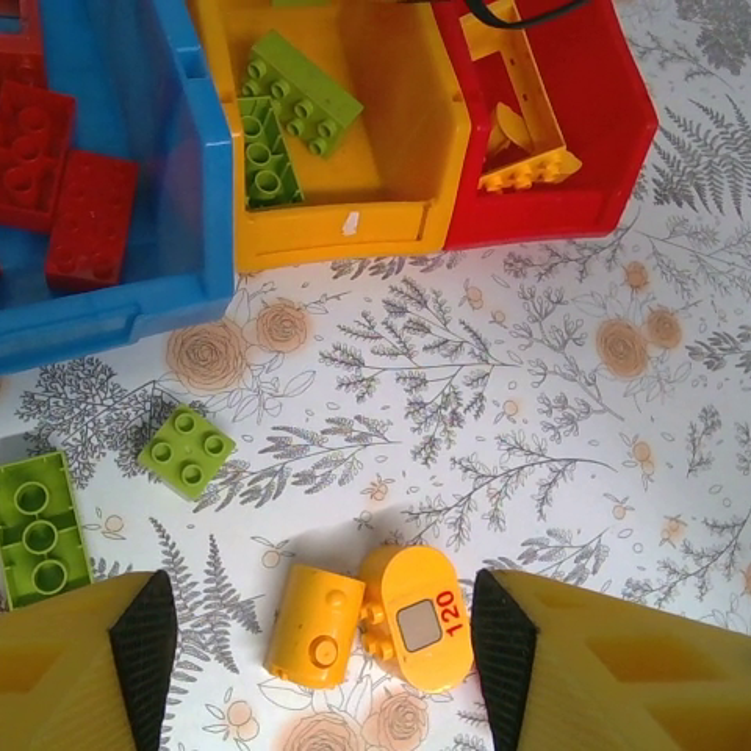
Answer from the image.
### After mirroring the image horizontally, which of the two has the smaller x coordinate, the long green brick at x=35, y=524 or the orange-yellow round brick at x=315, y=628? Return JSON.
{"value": "the orange-yellow round brick"}

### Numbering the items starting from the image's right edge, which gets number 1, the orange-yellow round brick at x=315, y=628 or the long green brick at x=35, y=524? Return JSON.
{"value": "the orange-yellow round brick"}

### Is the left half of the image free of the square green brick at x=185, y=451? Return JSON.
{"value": "no"}

